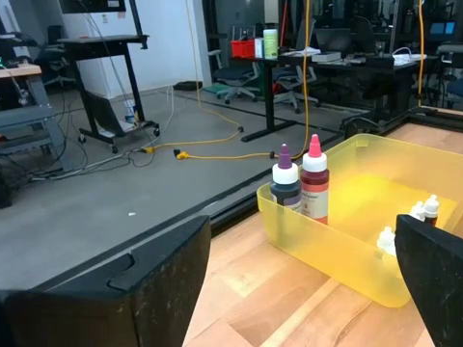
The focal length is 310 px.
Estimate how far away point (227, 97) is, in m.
4.402
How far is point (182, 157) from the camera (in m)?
2.803
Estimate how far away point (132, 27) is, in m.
3.677
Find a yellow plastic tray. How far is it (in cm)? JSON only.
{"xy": [390, 172], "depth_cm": 49.7}
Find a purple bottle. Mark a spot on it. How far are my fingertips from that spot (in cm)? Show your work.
Where the fingertips would meet: at (304, 231), depth ≈ 11.0 cm
Purple bottle: at (286, 183), depth ≈ 33.6 cm
Forward = object depth - fingertip depth = 33.6 - 11.0 = 22.6 cm
Right of the fingertips ≈ 0.2 cm
Down from the fingertips ≈ -1.2 cm
Total distance = √(forward² + right² + down²) = √(22.6² + 0.2² + (-1.2)²) = 22.6 cm
